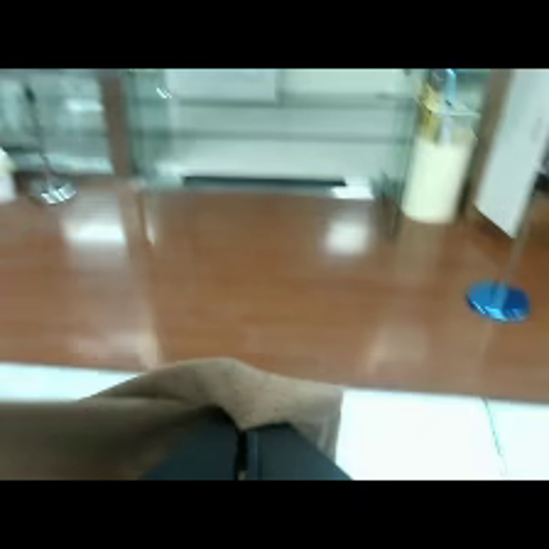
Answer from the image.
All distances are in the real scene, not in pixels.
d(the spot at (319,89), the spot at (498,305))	0.660 m.
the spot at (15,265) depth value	1.173 m.
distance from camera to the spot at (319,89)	1.334 m.
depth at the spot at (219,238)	1.244 m.
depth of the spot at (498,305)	1.031 m.
